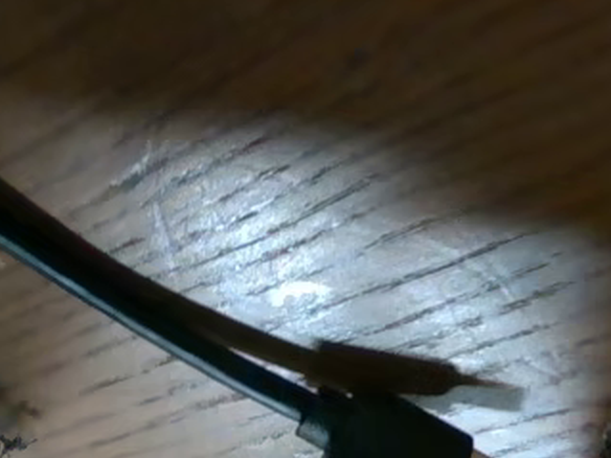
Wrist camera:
Range to the surface at column 299, row 432?
[A] 88 mm [B] 140 mm
A

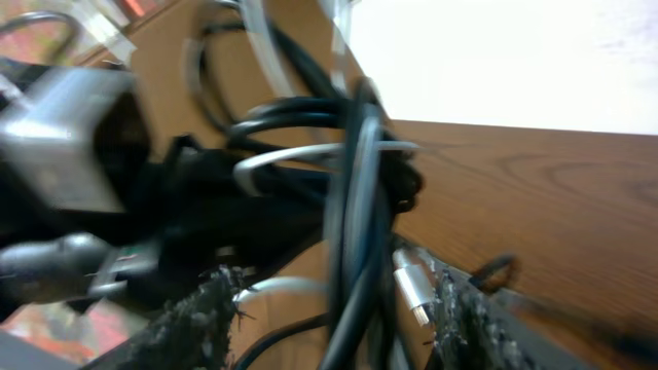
Range to the surface at column 100, row 86?
[A] 241 mm [B] 492 mm [C] 118 mm
C

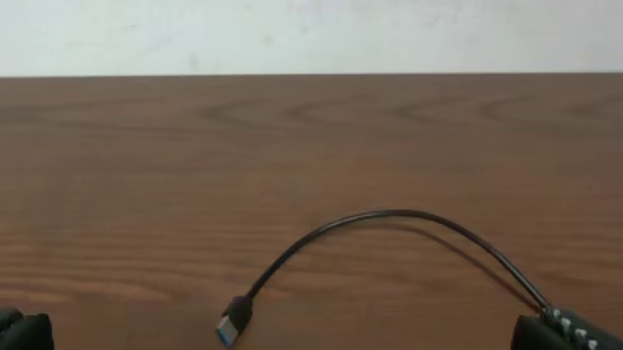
Range to the surface at column 123, row 235?
[A] 877 mm [B] 564 mm [C] 363 mm
C

